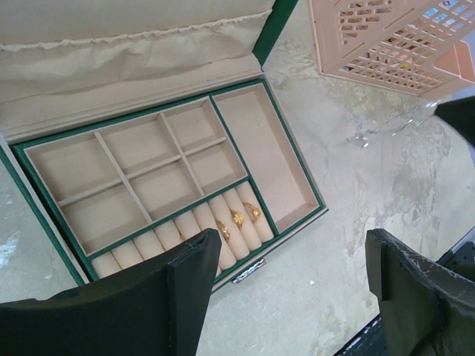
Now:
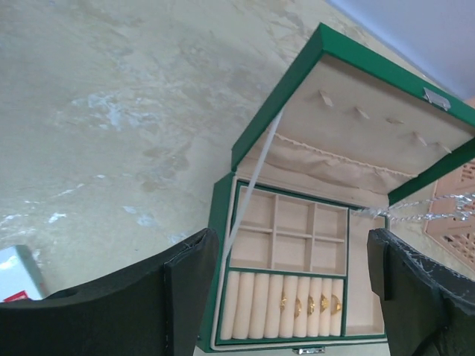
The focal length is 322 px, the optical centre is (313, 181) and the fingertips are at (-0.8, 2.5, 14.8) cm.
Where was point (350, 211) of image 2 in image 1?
[215, 98]
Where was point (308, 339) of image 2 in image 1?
[241, 262]
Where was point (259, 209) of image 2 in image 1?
[86, 161]
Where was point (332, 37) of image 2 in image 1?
out of view
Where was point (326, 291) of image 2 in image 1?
[235, 204]
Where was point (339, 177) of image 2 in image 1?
[169, 63]
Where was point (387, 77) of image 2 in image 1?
out of view
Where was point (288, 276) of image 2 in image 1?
[179, 216]
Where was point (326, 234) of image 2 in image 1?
[200, 142]
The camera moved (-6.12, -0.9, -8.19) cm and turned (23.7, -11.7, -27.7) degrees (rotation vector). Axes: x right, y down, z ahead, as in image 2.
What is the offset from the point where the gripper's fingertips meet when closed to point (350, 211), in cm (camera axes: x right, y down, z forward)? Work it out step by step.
In image 1: (215, 98)
Lens distortion: small
With the camera's turn undone = (215, 98) rotated by (-23.7, 11.7, 27.7) degrees = (299, 211)
Parallax in x = 299 - 350 = -51 px
Pixels from centre = 299 - 313 = -14 px
Depth = (focal length * move right - pixels from centre * move ahead) / parallax = (322 * (-6.12) - (-14) * (-8.19)) / (-51) = (-1970.64 - 114.66) / (-51) = -2085.3 / (-51) = 40.9 cm
Right of the camera = (x - centre x) * depth / focal length = (350 - 313) * 40.9 / 322 = 4.7 cm
Down from the camera = (y - centre y) * depth / focal length = (211 - 181) * 40.9 / 322 = 3.8 cm
From the fingertips = (right, down, depth) - fingertips = (4.7, 3.8, 40.9) - (-0.8, 2.5, 14.8) = (5.5, 1.3, 26.1) cm
Is that point where the fingertips would close? no
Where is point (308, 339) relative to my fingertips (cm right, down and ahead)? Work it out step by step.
In image 1: (241, 262)
Lens distortion: small
With the camera's turn undone = (241, 262) rotated by (-23.7, 11.7, 27.7) degrees = (231, 380)
Parallax in x = 231 - 308 = -77 px
Pixels from centre = 231 - 313 = -82 px
Depth = (focal length * move right - pixels from centre * move ahead) / parallax = (322 * (-6.12) - (-82) * (-8.19)) / (-77) = (-1970.64 - 671.58) / (-77) = -2642.22 / (-77) = 34.3 cm
Right of the camera = (x - centre x) * depth / focal length = (308 - 313) * 34.3 / 322 = -0.5 cm
Down from the camera = (y - centre y) * depth / focal length = (339 - 181) * 34.3 / 322 = 16.8 cm
From the fingertips = (right, down, depth) - fingertips = (-0.5, 16.8, 34.3) - (-0.8, 2.5, 14.8) = (0.3, 14.3, 19.5) cm
Is that point where the fingertips would close? no
